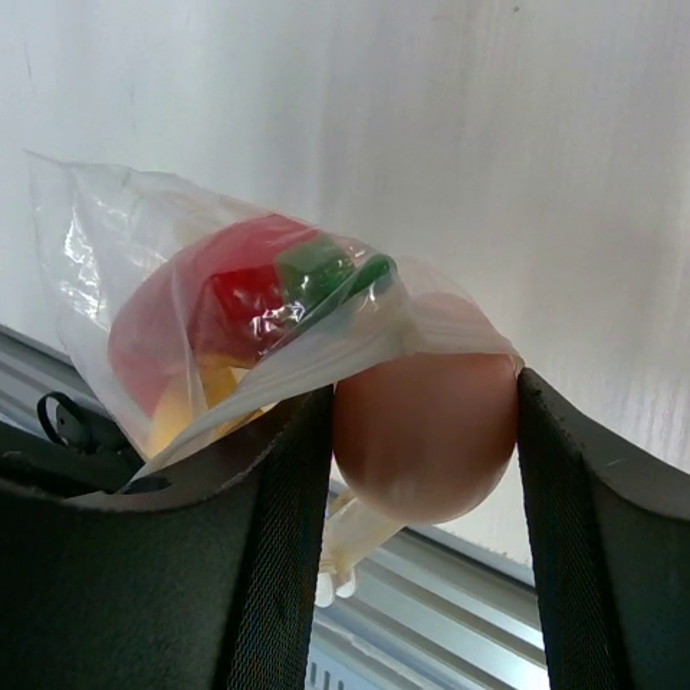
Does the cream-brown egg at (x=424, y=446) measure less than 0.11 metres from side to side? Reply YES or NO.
YES
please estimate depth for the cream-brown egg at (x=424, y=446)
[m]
0.129 metres
